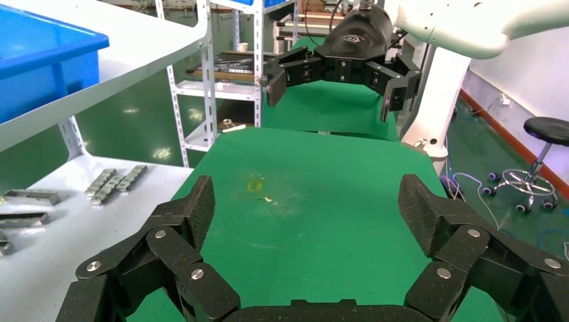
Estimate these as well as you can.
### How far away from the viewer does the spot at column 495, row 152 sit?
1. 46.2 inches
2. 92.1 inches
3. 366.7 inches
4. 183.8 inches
2

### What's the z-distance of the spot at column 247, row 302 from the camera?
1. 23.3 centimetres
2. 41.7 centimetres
2

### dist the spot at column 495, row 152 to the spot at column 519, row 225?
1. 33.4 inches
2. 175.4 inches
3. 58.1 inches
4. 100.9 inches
1

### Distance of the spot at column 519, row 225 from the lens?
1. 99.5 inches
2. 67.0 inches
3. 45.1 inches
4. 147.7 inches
2

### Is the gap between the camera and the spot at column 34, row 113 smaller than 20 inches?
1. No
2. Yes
2

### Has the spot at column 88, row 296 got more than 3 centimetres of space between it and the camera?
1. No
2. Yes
2

